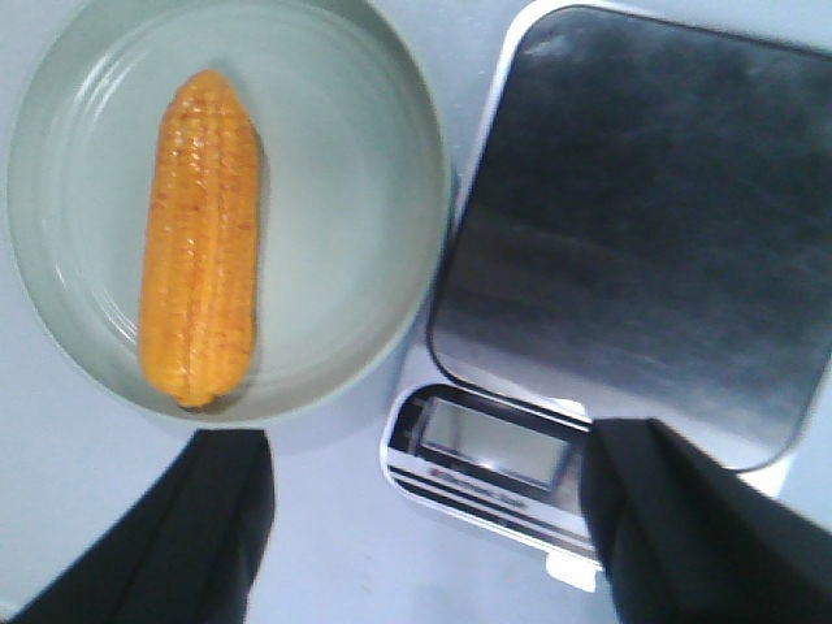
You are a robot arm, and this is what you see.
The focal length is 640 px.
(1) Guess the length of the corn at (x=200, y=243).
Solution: 133mm
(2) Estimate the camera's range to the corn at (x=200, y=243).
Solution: 248mm
